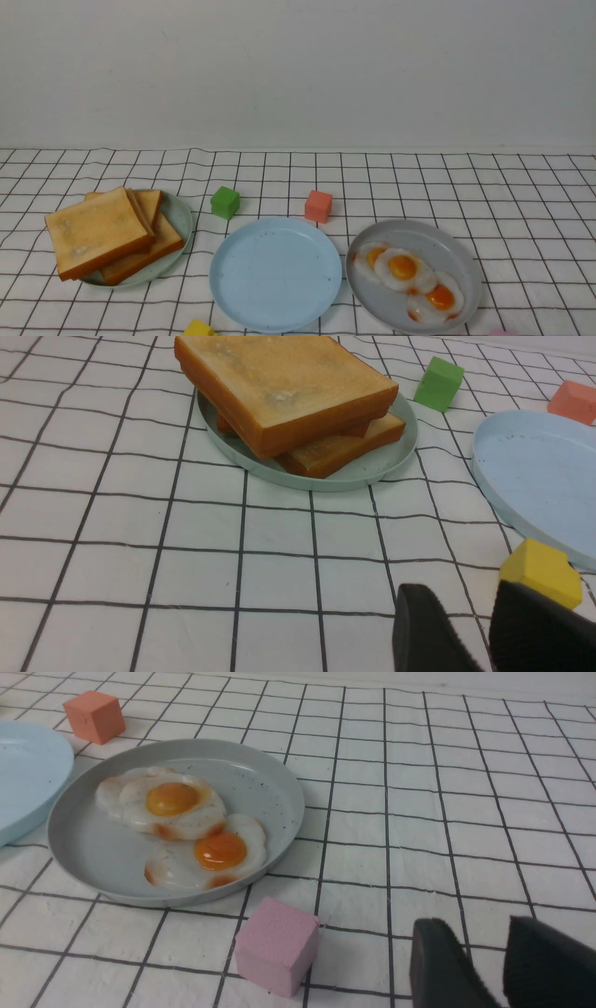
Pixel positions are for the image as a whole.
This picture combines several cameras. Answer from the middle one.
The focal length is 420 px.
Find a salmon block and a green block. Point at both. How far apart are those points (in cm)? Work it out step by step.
Salmon block: at (573, 401), depth ≈ 41.9 cm
Green block: at (438, 382), depth ≈ 39.6 cm
Offset across the image ≈ 14.3 cm
Depth offset = 41.9 − 39.6 = 2.3 cm
Total distance = √(offset across the image² + depth offset²) = √(14.3² + 2.3²) = 14.5 cm
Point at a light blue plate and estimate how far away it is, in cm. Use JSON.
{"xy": [535, 472], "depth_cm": 37.0}
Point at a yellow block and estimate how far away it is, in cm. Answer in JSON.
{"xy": [540, 569], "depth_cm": 24.3}
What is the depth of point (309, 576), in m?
0.255
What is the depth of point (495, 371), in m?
0.502
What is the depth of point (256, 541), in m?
0.265
